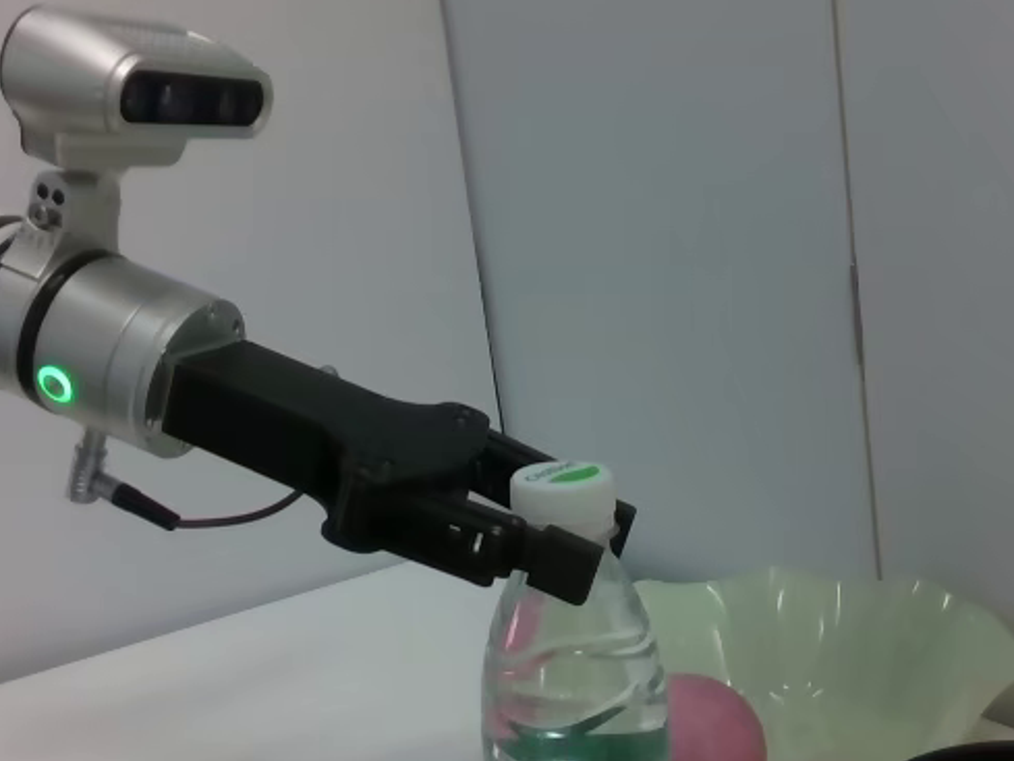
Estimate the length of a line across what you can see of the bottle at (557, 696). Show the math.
Actual span: about 6.2 cm
Edges: (483, 699), (667, 692)
Span in the image = sqrt((667 - 483)^2 + (699 - 692)^2) = 184 px
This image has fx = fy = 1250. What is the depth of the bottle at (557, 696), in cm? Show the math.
Distance from the camera = focal length * actual span / span in the image = 1250 * 6.2 / 184 = 42.1 cm
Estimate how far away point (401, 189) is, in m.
0.880
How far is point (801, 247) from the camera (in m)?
0.624
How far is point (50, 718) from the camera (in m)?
0.729
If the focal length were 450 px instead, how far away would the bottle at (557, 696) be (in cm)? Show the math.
Distance from the camera = focal length * actual span / span in the image = 450 * 6.2 / 184 = 15.2 cm
